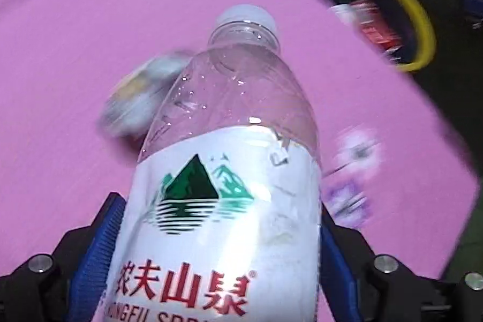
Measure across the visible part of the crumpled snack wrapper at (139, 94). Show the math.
Real span ≈ 8.2 cm
Edges: (113, 141), (163, 53)
Apparent span = √((163 − 113)² + (141 − 53)²) = 101 px
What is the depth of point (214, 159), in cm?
8.9
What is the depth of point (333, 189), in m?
0.266
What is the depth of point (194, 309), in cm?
6.8
